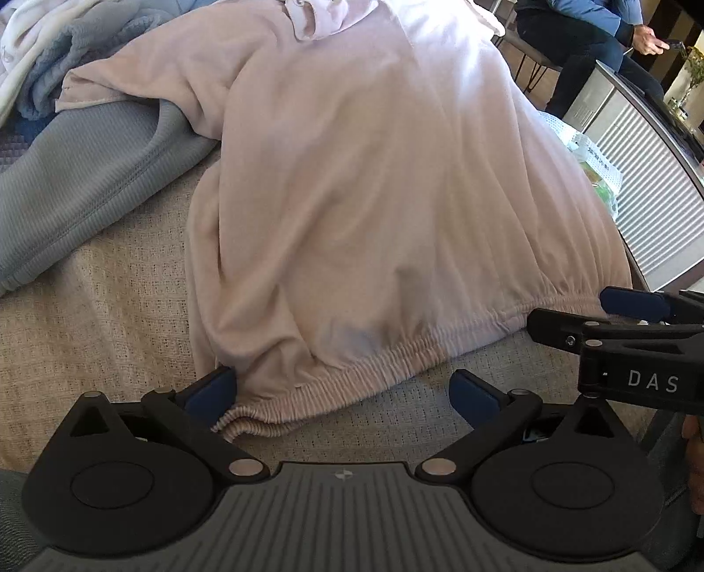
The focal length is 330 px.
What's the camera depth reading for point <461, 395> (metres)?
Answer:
approximately 0.117 metres
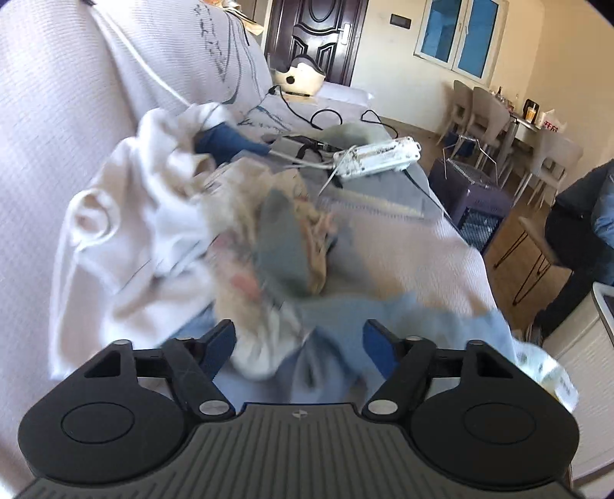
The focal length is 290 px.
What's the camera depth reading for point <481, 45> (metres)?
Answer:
approximately 2.213 metres
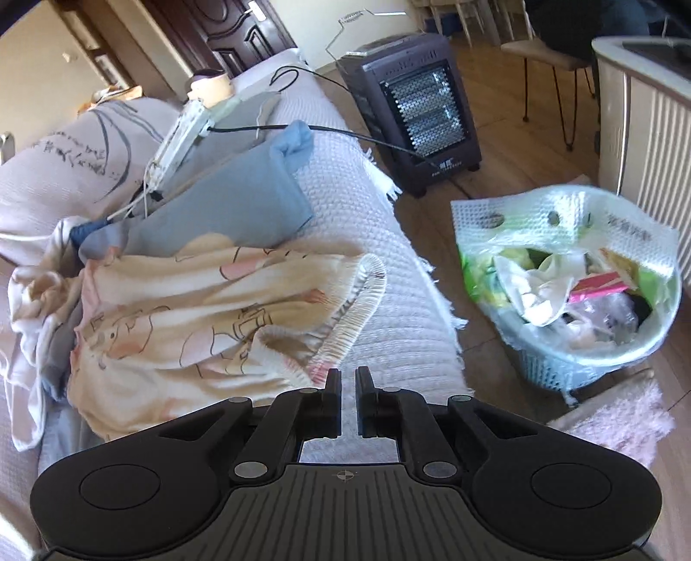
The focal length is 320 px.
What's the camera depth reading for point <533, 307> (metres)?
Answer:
approximately 0.290 metres
